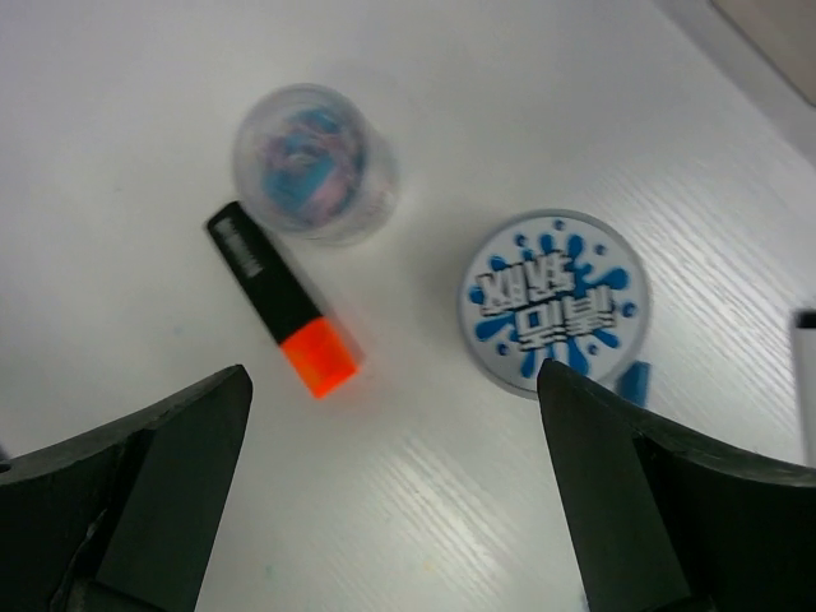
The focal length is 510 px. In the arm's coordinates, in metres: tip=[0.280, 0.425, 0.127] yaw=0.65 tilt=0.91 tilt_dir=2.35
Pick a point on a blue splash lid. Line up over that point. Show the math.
Blue splash lid: pixel (553, 287)
Going straight down, the gripper lands at: (433, 353)
Gap right in the image ≈ 0.049 m
Gap up in the image ≈ 0.026 m
Image right, in the arm's axes = (cos(yaw), sin(yaw)) = (cos(0.65), sin(0.65)) = (0.796, 0.605)
Image up, in the arm's axes = (-sin(yaw), cos(yaw)) = (-0.605, 0.796)
Move = gap right × image right + gap up × image up = 0.049 × (0.796, 0.605) + 0.026 × (-0.605, 0.796) = (0.023, 0.050) m
New position = tip + move = (0.280, 0.425) + (0.023, 0.050) = (0.303, 0.475) m
Distance to move = √(0.023² + 0.050²) = 0.055 m
Lined up already (within 0.02 m)? 0.055 ≥ 0.02, so no
